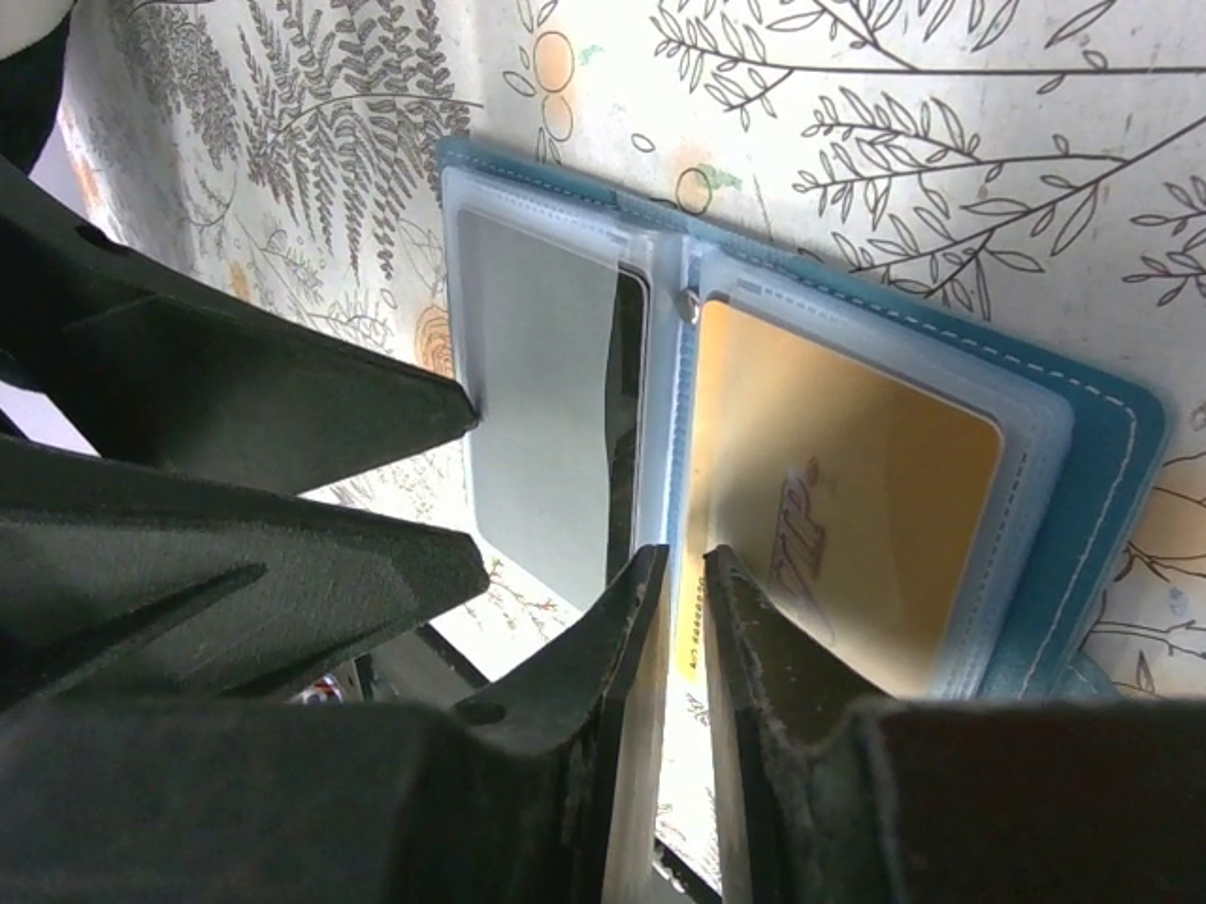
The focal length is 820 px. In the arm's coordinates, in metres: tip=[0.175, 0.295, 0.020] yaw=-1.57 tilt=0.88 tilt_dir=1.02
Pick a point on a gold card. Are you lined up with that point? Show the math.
Gold card: pixel (839, 462)
Where the gripper would land if lowered straight down: (714, 546)
Error right in the image ~ 0.026 m
Error up in the image ~ 0.026 m
Image right, in the arm's axes = (cos(yaw), sin(yaw)) = (cos(-1.57), sin(-1.57)) = (0.001, -1.000)
Image up, in the arm's axes = (-sin(yaw), cos(yaw)) = (1.000, 0.001)
Move = error right * image right + error up * image up = 0.026 * (0.001, -1.000) + 0.026 * (1.000, 0.001) = (0.026, -0.026) m
Target = tip + move = (0.175, 0.295) + (0.026, -0.026) = (0.201, 0.269) m
Distance to move = sqrt(0.026**2 + (-0.026)**2) = 0.037 m
Lined up (within 0.02 m)? 0.037 >= 0.02, so no
